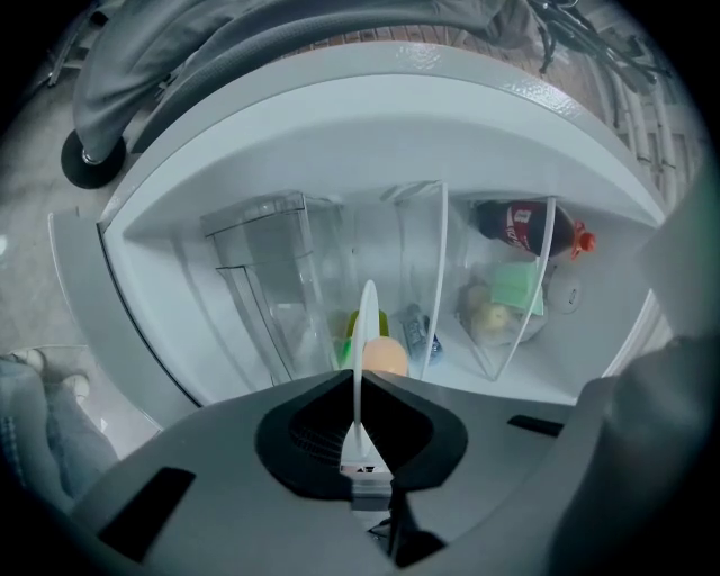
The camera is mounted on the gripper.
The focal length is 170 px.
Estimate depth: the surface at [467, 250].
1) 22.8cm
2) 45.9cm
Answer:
2
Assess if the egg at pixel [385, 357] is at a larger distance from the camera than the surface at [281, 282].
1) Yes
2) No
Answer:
2
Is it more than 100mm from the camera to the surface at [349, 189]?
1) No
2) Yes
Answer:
2
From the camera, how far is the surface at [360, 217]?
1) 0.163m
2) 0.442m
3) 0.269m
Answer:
2
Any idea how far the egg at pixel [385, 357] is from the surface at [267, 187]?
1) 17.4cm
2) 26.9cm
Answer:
1
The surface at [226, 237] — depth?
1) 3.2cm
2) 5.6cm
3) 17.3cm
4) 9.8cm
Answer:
3
